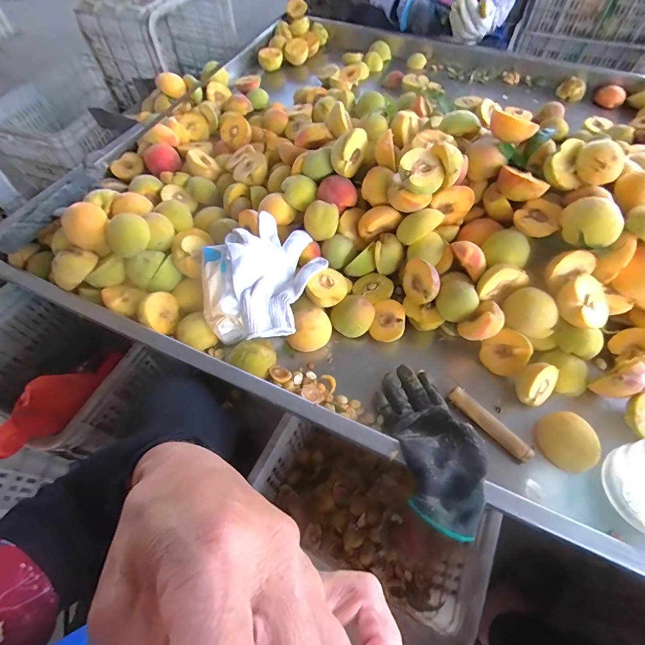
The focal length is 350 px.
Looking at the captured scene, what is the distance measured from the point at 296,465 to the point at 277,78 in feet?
3.530

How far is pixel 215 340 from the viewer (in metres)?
0.501

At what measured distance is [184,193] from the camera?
0.665 m

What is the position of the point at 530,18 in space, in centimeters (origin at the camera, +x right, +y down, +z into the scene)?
(87.2, -127.3, 146.5)

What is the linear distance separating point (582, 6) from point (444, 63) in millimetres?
896

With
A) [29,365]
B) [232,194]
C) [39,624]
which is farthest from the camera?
[29,365]

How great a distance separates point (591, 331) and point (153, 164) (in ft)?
2.584

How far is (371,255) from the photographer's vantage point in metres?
0.536

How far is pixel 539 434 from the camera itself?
429 mm

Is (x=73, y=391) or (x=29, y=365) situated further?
(x=29, y=365)

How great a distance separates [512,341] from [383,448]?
0.231 m

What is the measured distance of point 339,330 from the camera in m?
0.516

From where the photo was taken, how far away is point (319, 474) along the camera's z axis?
2.507 ft

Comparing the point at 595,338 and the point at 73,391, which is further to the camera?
the point at 73,391

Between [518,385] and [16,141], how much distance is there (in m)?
1.660

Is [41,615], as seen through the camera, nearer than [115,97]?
Yes

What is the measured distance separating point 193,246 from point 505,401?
0.509 metres

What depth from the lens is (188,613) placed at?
93mm

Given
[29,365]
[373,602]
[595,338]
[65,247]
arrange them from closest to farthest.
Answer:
[373,602] → [595,338] → [65,247] → [29,365]

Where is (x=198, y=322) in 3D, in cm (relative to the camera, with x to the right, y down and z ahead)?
(-17.6, 0.0, 49.4)

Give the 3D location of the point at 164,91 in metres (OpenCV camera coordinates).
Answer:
(-0.361, -0.530, 0.802)

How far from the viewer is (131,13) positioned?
0.937m

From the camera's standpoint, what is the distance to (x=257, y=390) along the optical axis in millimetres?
422
